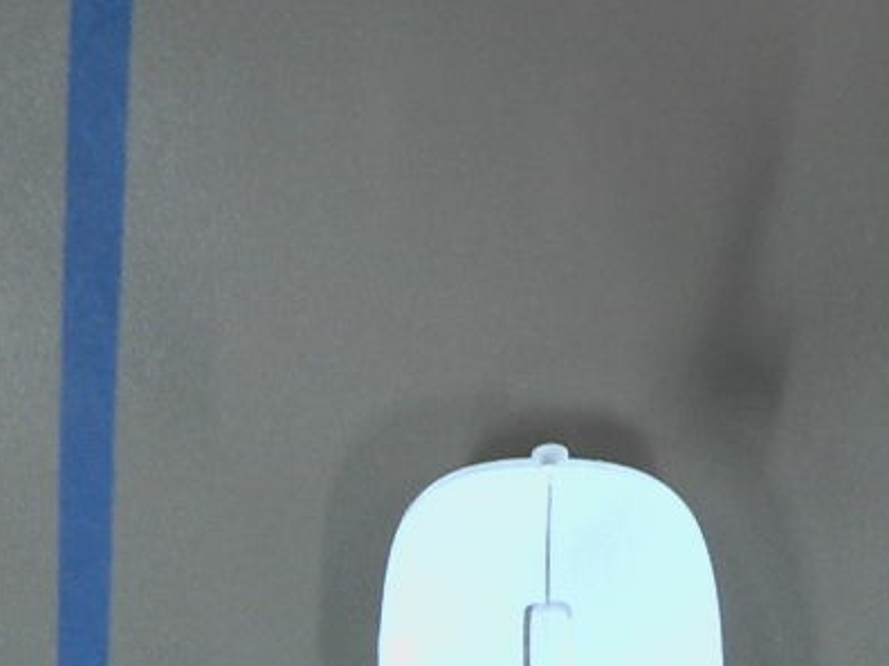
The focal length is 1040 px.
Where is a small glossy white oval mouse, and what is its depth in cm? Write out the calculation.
Location: (546, 577)
Edges: (385, 578), (712, 578)
Size in the image = 712 − 385 = 327 px
Real size ≈ 5.6 cm
Distance from the camera = focal length × real size ÷ size in the image = 1040 × 5.6 ÷ 327 = 17.8 cm
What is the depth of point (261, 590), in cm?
20.0
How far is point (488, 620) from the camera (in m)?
0.171
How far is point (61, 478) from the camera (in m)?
0.197
